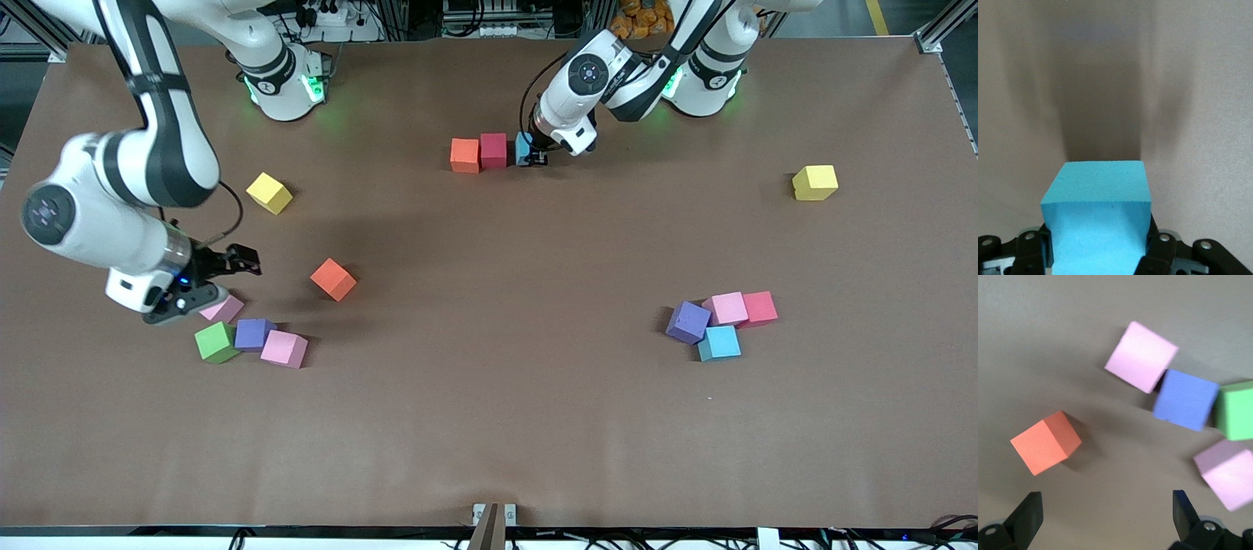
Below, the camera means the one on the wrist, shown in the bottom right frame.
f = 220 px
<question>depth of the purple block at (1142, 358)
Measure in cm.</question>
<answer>Estimated at 25 cm.</answer>
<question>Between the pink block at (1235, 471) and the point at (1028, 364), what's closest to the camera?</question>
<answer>That's the pink block at (1235, 471).</answer>
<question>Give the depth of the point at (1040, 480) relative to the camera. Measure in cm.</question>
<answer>Maybe 37 cm.</answer>
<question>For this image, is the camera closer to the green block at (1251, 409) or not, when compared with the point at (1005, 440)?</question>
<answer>Yes</answer>
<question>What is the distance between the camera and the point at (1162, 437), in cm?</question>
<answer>Looks like 33 cm.</answer>
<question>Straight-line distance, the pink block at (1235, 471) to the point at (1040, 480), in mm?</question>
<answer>They're about 298 mm apart.</answer>
